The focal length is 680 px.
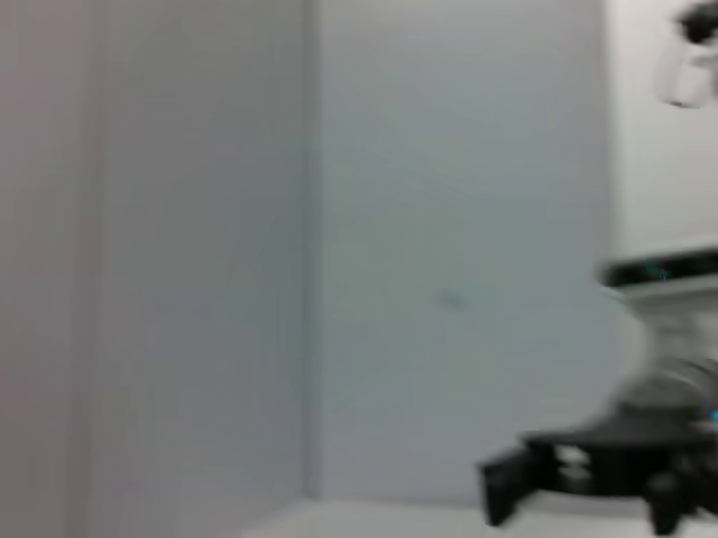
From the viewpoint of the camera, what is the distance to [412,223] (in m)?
0.927

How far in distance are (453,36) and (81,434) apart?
0.672m

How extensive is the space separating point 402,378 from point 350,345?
8.3cm

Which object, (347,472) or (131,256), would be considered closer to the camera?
(131,256)

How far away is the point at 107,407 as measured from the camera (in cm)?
63.4

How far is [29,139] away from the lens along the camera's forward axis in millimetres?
569

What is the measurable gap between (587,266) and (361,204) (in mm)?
306

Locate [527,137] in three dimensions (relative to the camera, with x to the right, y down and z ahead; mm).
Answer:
(229, -176, 894)

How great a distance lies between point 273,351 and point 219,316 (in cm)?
11.4

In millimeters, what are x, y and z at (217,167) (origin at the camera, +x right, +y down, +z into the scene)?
(-151, -118, 771)

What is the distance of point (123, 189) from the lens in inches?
25.75

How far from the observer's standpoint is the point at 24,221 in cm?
56.4

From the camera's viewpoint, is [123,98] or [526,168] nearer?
[123,98]

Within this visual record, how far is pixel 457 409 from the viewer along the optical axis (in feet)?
2.963

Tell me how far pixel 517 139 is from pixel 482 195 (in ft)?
0.277

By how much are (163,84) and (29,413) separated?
342 millimetres

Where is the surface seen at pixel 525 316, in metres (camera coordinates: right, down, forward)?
(0.225, 0.058, 0.887)

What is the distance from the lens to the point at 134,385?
2.169 feet

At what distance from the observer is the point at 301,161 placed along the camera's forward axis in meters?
0.928

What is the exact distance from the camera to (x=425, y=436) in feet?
2.992
